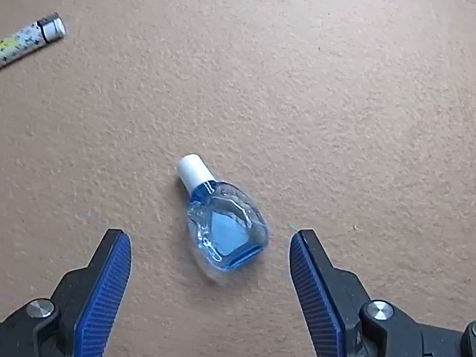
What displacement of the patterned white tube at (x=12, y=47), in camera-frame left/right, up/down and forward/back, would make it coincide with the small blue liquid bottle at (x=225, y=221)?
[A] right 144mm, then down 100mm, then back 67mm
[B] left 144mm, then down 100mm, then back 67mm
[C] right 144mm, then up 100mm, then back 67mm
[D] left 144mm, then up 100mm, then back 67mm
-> A
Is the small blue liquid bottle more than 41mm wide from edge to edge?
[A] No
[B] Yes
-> A
